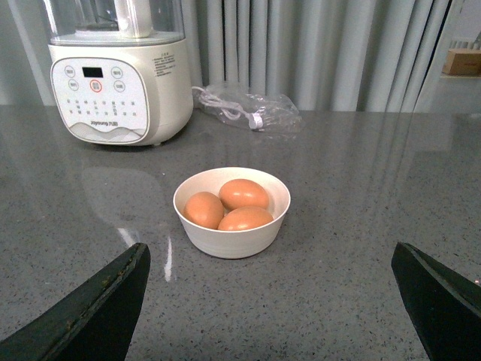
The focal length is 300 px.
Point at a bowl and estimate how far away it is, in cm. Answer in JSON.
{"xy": [231, 244], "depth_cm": 27.5}
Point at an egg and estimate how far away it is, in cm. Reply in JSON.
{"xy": [204, 208], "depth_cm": 30.1}
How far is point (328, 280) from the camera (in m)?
0.273
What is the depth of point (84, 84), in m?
0.446
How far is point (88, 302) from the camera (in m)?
0.070
